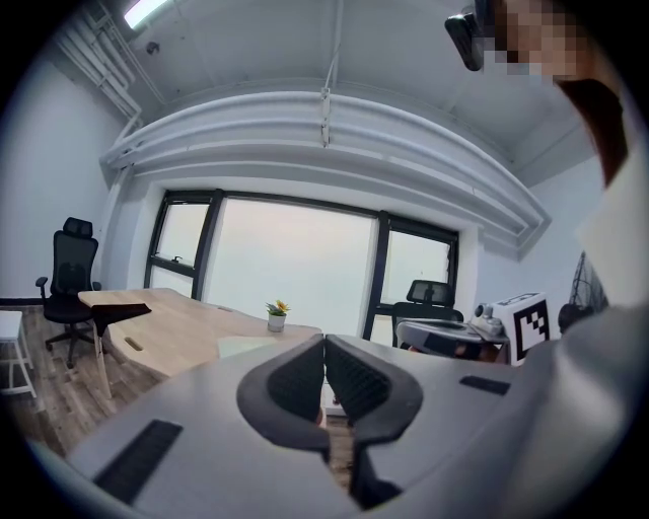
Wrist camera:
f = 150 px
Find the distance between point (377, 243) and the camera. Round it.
133cm

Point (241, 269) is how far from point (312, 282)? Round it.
70cm

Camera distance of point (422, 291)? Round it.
101cm

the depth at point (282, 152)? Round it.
110cm

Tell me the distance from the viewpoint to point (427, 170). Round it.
96cm

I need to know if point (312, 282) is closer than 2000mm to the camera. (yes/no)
Yes

